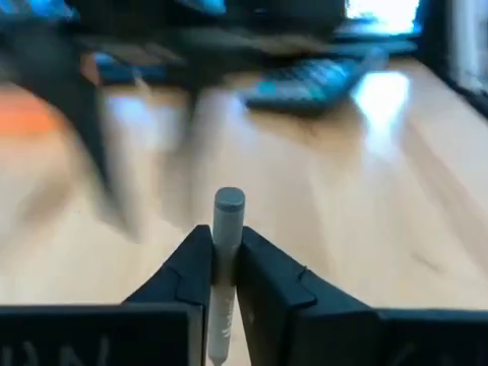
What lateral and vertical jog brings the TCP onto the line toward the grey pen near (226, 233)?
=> Left 2mm; up 14mm.
